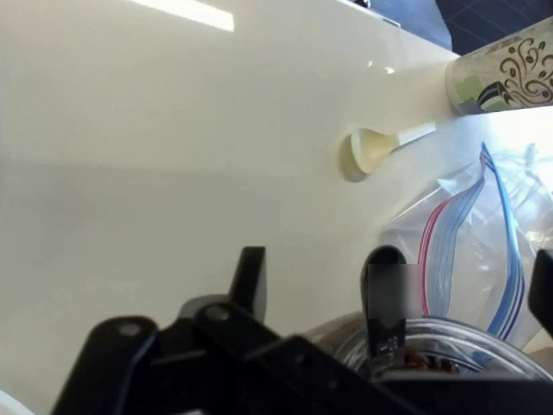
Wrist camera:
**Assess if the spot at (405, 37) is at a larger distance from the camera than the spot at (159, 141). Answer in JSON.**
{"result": true}

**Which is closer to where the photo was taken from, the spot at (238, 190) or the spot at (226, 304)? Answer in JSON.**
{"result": "spot at (226, 304)"}

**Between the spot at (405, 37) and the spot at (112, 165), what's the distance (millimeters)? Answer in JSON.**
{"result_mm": 312}

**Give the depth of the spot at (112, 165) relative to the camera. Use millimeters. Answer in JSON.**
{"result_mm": 253}

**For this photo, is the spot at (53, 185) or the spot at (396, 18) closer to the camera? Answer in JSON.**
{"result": "spot at (53, 185)"}

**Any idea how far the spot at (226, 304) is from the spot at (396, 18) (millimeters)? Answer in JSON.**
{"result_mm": 2113}

